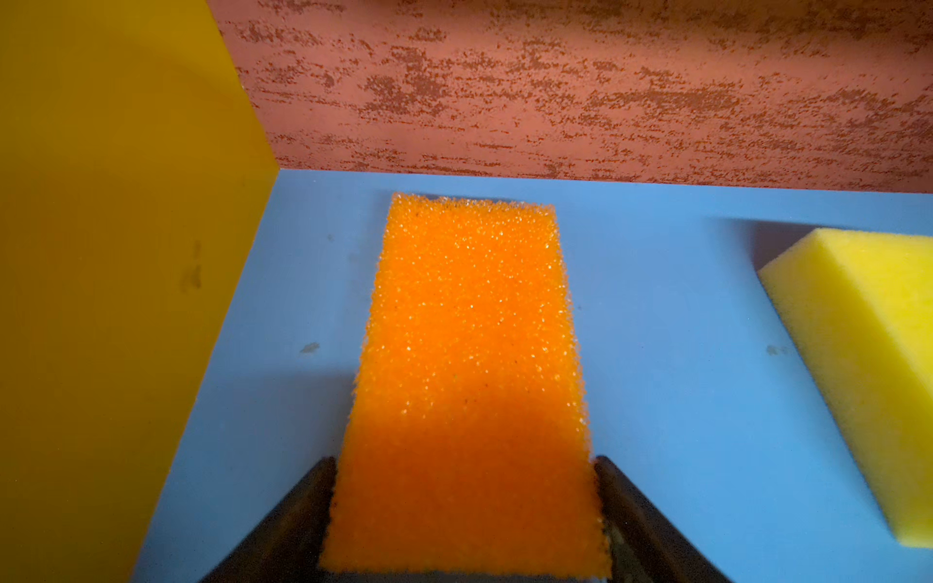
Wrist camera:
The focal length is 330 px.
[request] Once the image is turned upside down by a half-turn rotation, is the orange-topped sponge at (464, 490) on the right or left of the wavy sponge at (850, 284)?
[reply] Right.
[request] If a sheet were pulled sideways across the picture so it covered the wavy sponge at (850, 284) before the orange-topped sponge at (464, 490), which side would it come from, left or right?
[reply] Right.
